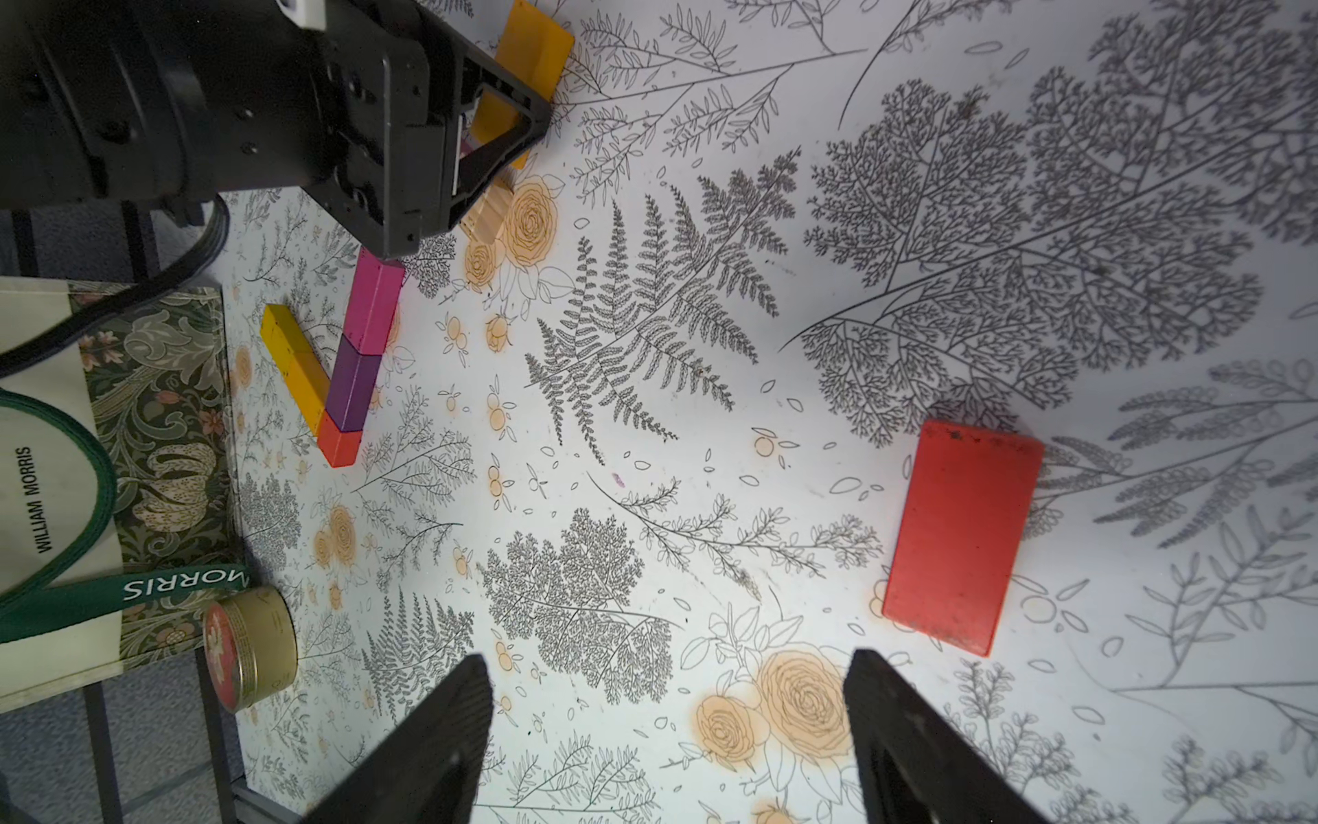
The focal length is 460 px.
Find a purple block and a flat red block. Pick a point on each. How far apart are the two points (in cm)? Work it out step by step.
Purple block: at (354, 389), depth: about 31.7 cm
Flat red block: at (964, 534), depth: about 13.3 cm
Offset across the image: about 30.3 cm
Depth offset = 31.7 - 13.3 = 18.4 cm
Total distance = sqrt(offset across the image^2 + depth offset^2) = sqrt(30.3^2 + 18.4^2) = 35.4 cm
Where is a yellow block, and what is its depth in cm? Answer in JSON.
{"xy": [295, 368], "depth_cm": 35.9}
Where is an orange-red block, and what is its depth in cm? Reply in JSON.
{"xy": [340, 444], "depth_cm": 33.2}
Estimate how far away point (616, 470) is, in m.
0.218
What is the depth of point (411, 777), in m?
0.069
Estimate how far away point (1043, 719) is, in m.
0.139
